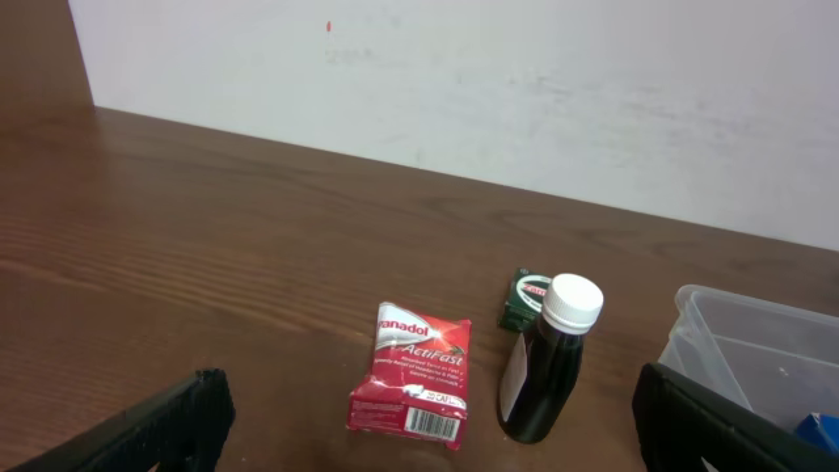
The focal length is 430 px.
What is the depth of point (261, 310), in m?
0.34
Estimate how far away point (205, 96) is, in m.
0.61
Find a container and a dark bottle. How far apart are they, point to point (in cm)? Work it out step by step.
Container: pixel (753, 346), depth ≈ 28.6 cm
Dark bottle: pixel (546, 358), depth ≈ 23.8 cm
Difference across the image ≈ 15.5 cm
Depth difference = 28.6 − 23.8 = 4.8 cm
Distance = √(difference across the image² + depth difference²) = √(15.5² + 4.8²) = 16.2 cm
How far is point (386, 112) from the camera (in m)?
0.59
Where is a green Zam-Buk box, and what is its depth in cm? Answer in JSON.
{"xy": [528, 287], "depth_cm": 37.1}
